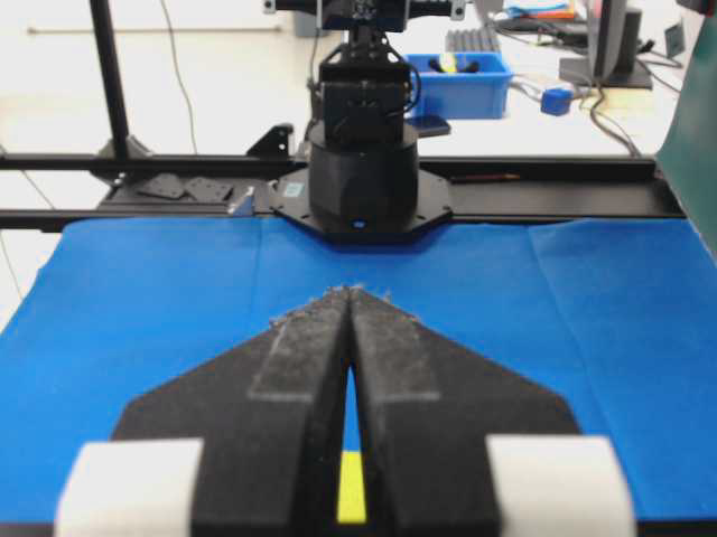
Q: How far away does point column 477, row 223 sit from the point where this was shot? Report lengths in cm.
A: 83.5
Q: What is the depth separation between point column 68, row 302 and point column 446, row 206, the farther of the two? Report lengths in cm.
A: 13.4
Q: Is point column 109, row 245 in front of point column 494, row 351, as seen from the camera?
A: no
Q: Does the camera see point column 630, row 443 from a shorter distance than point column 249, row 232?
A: yes
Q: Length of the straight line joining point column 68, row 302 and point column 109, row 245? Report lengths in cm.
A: 10.8
